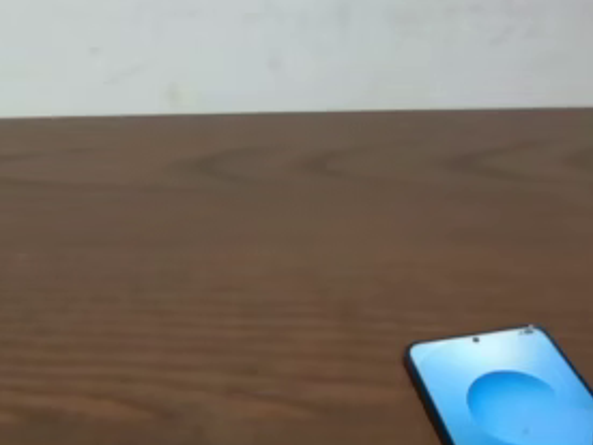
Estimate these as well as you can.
Point to the phone, then give the depth in inches. <510, 439>, 11.8 inches
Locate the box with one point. No box in view, so I can't say.
